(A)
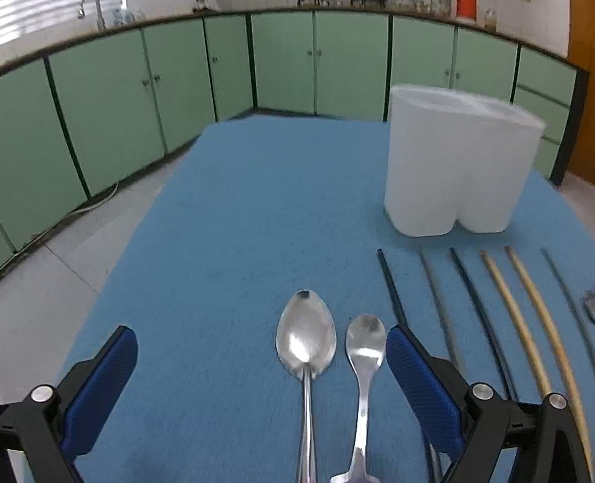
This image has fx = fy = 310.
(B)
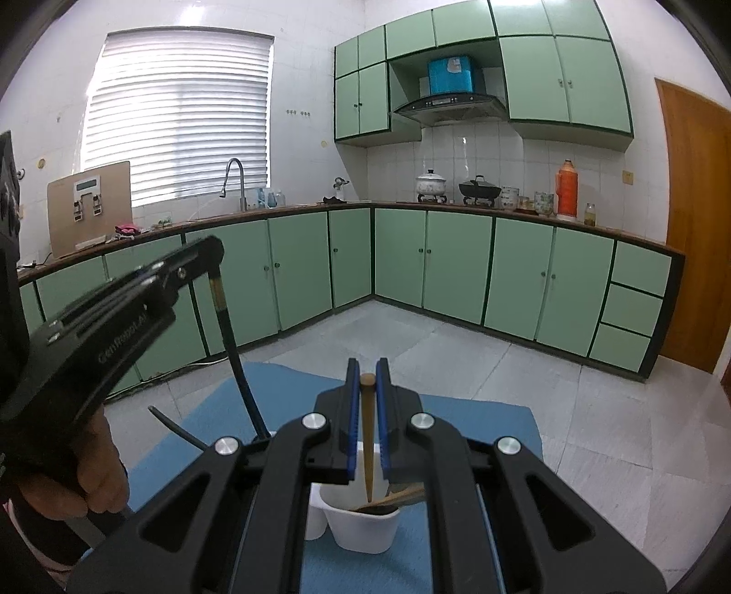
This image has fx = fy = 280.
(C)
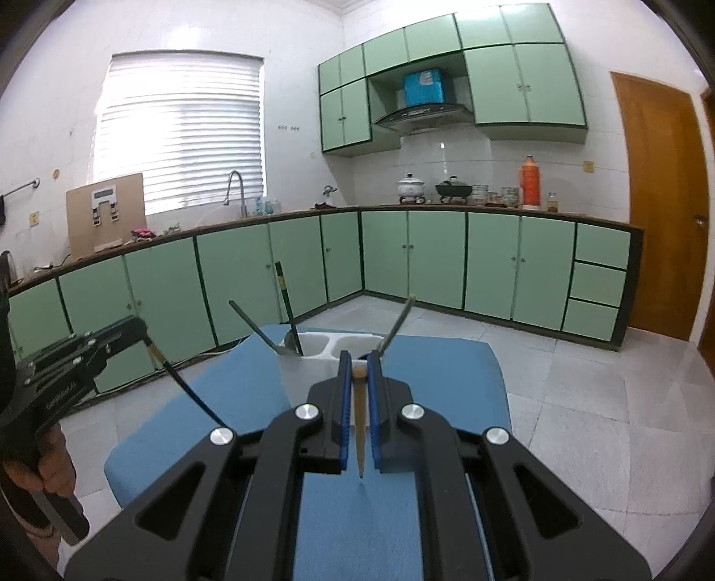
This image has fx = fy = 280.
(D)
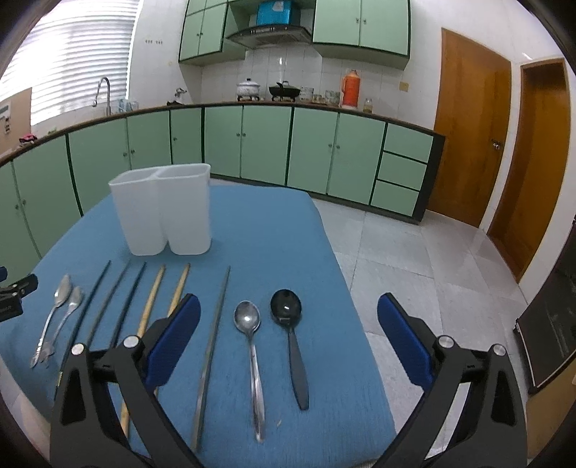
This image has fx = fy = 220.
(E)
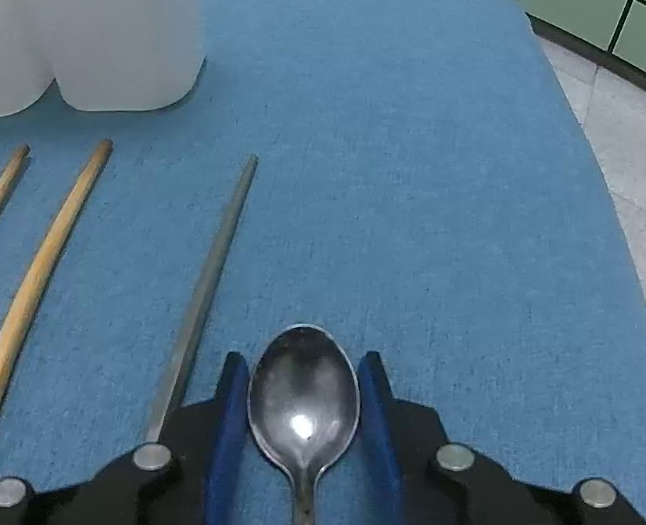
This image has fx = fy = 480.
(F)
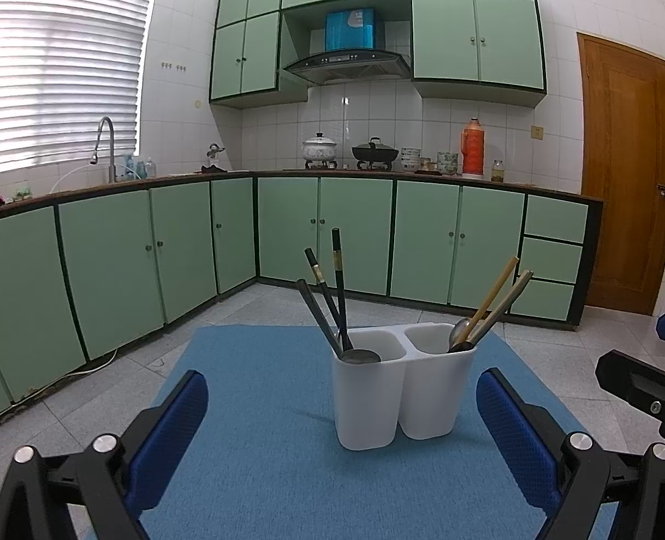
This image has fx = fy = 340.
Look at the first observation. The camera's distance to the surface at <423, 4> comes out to 130.2 cm.
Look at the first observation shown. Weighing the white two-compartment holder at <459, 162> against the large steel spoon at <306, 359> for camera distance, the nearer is the large steel spoon.
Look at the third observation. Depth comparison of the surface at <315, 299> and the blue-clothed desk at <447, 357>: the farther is the surface at <315, 299>.
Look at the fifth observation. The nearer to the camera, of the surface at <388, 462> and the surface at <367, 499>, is the surface at <388, 462>.
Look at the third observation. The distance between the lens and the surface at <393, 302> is 227.9 cm.
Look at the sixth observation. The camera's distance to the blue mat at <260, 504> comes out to 25.8 cm.
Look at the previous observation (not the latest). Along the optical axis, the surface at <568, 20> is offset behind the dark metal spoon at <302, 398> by 118.1 cm.
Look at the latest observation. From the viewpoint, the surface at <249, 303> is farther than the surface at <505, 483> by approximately 175.4 cm.
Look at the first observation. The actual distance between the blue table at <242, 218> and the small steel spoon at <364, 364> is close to 17.8 cm.
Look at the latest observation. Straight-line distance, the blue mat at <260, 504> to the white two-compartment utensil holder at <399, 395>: 18.2 cm.
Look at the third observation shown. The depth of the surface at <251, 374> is 51.1 cm.
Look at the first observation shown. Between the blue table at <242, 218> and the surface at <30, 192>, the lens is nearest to the blue table at <242, 218>.
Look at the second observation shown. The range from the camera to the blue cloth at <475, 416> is 41.7 cm.
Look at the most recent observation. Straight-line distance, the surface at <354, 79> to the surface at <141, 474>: 261.7 cm.
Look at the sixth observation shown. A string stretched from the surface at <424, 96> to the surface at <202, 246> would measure 175.1 cm.
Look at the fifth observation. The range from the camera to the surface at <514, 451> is 12.1 cm.
